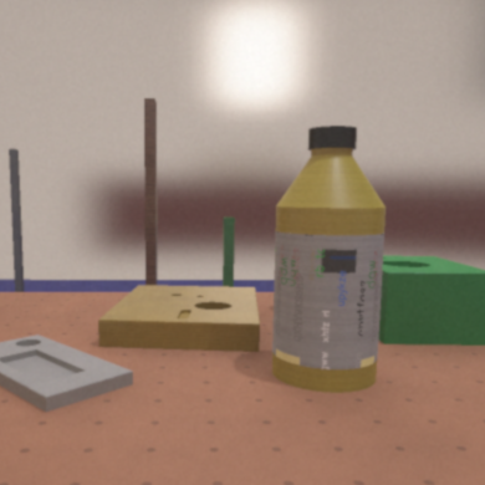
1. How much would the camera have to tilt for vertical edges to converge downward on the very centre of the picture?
~85 deg
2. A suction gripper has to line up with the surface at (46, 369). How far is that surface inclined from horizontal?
~0 deg
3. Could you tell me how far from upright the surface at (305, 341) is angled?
~0 deg
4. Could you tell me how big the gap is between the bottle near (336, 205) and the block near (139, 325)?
~0.027 metres
